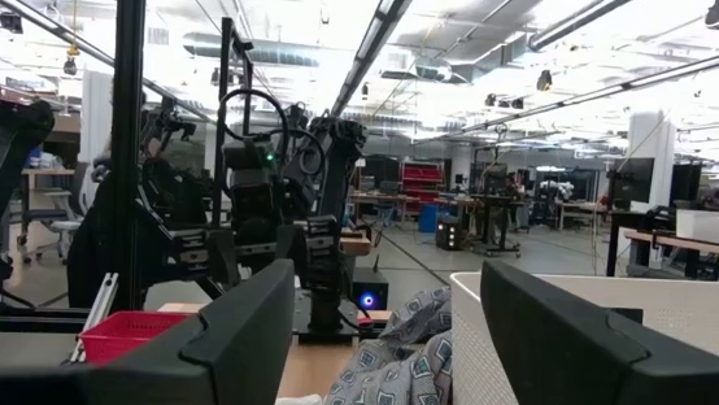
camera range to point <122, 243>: 0.71 metres
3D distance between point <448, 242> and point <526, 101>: 2.09 metres
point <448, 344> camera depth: 0.37 metres
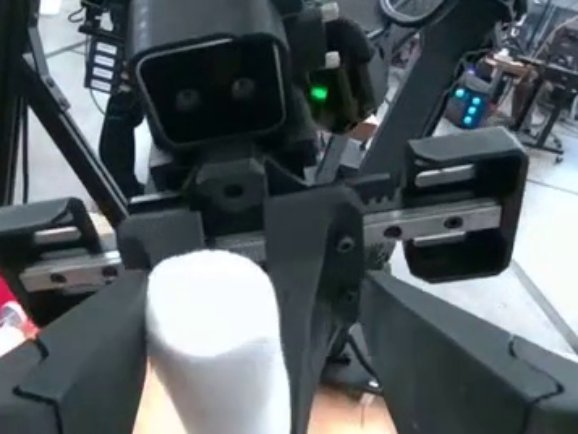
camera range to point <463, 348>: 0.08 metres
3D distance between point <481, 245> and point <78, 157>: 0.37 metres
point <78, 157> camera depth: 0.46 metres
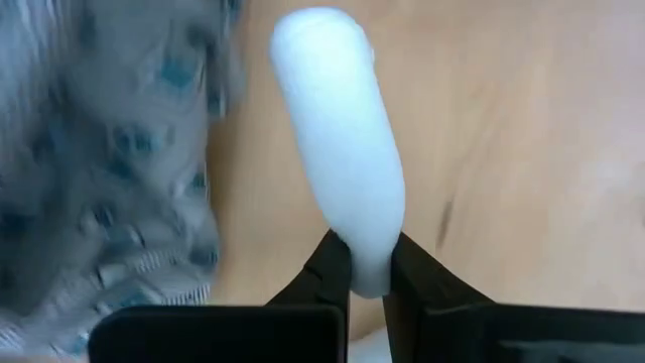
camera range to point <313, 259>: 0.08 metres
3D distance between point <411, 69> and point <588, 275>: 0.14 metres
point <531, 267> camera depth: 0.16 metres
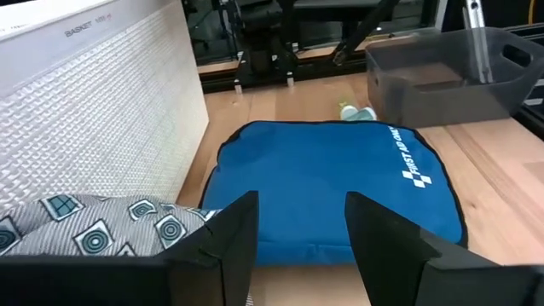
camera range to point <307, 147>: 0.30 metres
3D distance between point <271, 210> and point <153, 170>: 0.13 metres
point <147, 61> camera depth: 0.28 metres
